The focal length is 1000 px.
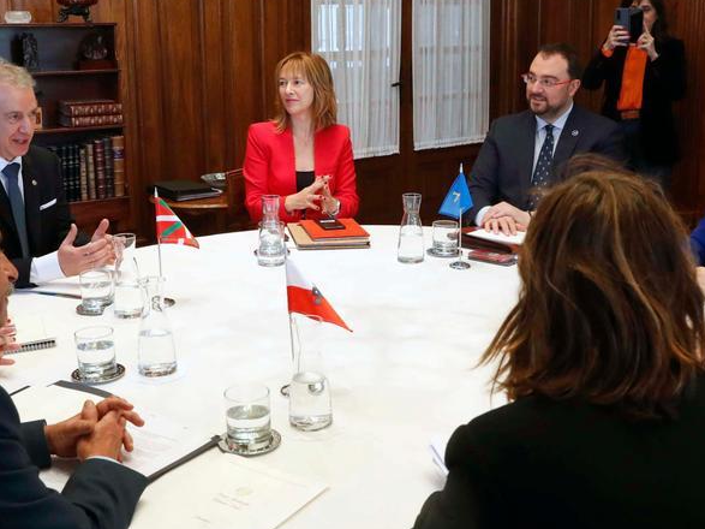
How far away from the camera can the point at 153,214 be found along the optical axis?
5832 mm

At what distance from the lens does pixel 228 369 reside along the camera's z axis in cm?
238

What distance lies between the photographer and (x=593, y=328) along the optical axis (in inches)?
55.8

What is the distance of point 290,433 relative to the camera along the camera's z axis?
205 cm

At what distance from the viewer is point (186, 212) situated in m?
5.47

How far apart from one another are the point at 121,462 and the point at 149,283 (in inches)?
38.6

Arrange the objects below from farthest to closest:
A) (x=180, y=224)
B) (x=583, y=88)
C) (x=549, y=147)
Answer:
(x=583, y=88) → (x=549, y=147) → (x=180, y=224)

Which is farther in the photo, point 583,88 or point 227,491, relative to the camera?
point 583,88

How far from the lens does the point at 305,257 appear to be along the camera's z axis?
341cm

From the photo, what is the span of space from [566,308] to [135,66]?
4602 mm

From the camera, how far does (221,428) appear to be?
6.77 feet

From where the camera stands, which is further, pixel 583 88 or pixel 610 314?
pixel 583 88

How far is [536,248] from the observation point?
1493 millimetres

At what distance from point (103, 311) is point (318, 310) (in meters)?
0.94

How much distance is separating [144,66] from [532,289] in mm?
4561

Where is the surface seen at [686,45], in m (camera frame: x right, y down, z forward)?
(2.04, -1.34, 6.02)

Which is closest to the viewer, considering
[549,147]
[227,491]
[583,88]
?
[227,491]

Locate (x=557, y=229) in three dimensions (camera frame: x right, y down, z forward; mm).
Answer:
(304, -53, 1471)

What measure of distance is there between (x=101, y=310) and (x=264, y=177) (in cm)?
168

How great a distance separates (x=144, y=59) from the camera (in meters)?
5.65

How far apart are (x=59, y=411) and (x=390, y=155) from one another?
500cm

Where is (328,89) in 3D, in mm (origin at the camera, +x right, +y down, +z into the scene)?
(-104, -763, 4337)
